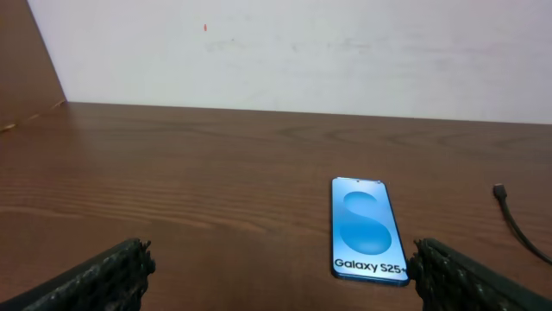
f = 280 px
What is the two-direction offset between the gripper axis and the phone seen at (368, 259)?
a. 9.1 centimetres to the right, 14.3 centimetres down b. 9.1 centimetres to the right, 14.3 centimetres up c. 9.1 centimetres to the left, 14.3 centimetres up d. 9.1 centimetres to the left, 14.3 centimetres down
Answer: a.
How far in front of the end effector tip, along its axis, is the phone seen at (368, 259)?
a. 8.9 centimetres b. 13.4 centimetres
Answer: b.
